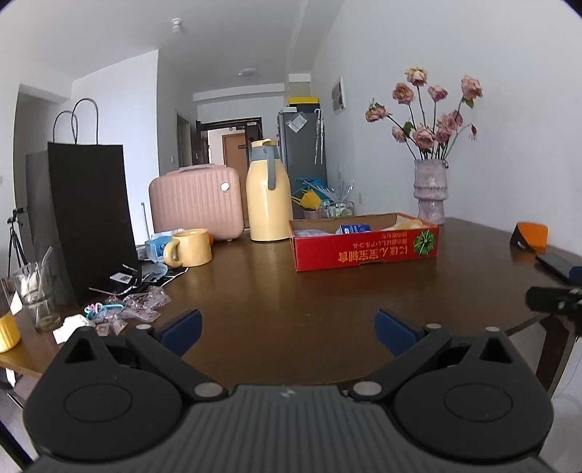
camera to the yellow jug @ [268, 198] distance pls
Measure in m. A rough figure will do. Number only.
0.80
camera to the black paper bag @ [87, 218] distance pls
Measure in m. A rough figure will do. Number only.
0.45
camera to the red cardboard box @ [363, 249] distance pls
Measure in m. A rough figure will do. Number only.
0.55
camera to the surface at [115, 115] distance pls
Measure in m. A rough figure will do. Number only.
2.49
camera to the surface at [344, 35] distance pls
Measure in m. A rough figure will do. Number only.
1.94
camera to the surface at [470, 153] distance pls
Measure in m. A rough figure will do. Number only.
0.87
